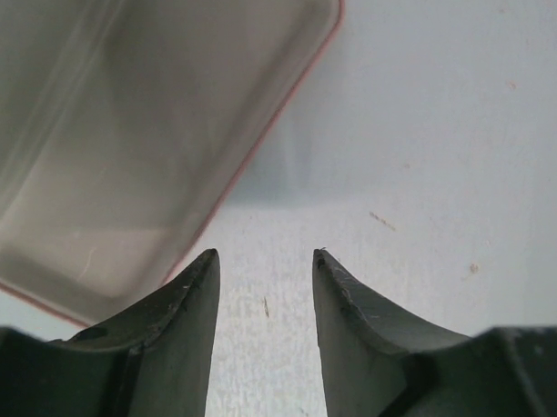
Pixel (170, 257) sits 16.8 cm from the camera.
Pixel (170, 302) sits 9.2 cm from the camera.
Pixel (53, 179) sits 15.1 cm from the camera.
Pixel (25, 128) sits 13.4 cm from the camera.
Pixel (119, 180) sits 15.5 cm from the camera.
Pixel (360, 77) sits 15.8 cm from the camera.
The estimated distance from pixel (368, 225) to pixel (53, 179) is 13.4 cm.
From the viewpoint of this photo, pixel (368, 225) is 17.9 cm away.
